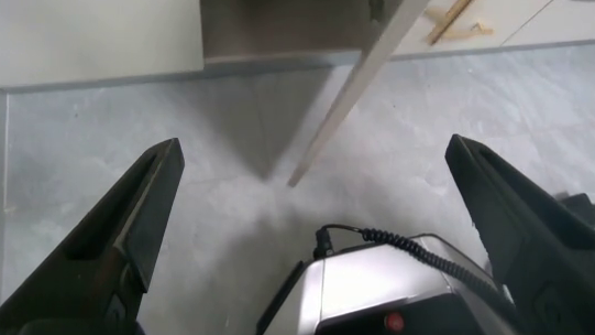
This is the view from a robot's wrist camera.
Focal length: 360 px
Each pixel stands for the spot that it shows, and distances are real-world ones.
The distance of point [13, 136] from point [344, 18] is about 0.79 m.
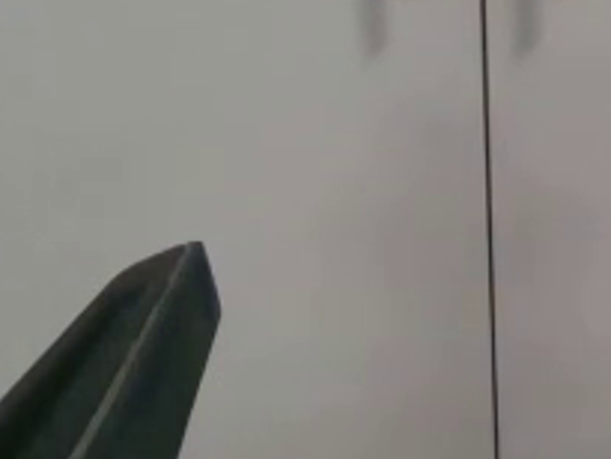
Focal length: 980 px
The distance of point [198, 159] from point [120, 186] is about 0.05 m.
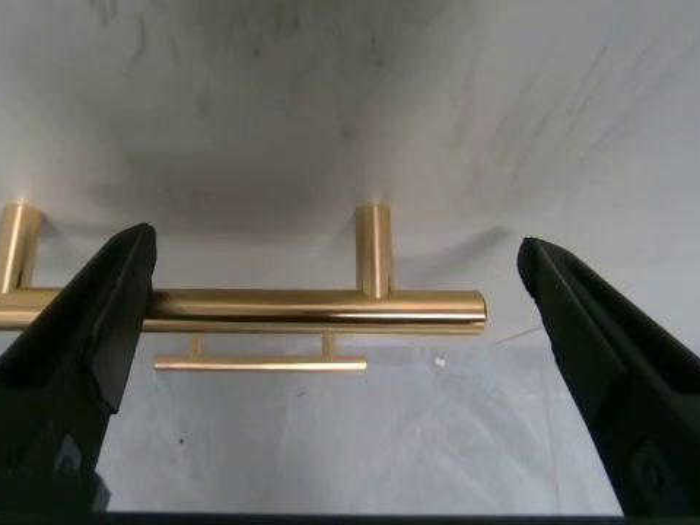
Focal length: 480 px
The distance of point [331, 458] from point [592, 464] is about 0.27 m.
